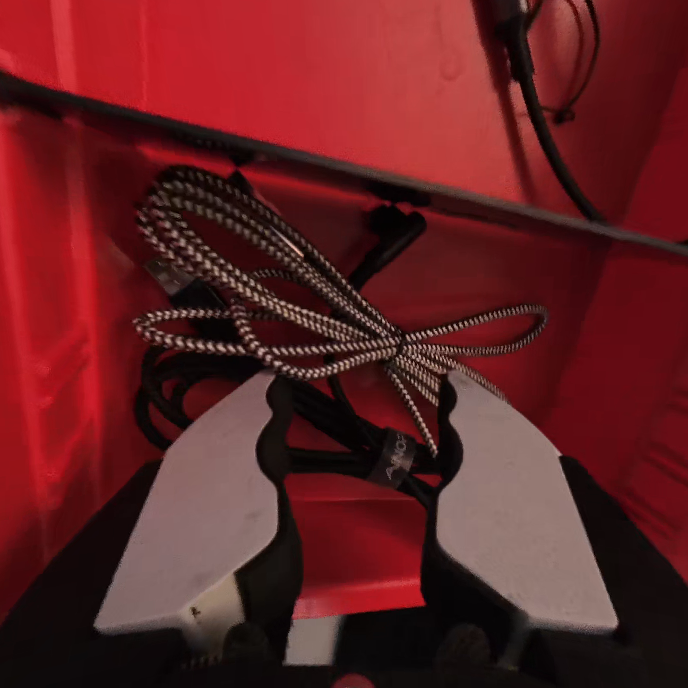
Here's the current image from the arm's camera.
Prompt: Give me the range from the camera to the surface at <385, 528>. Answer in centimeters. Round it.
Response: Close to 18 centimeters.

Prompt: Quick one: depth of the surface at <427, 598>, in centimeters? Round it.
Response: About 7 centimeters from the camera.

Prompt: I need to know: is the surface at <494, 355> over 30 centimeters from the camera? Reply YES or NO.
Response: NO

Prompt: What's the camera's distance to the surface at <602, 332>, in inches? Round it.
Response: 7 inches, roughly.

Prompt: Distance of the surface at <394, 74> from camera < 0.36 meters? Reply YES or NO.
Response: YES

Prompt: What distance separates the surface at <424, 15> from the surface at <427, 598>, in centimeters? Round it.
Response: They're about 17 centimeters apart.

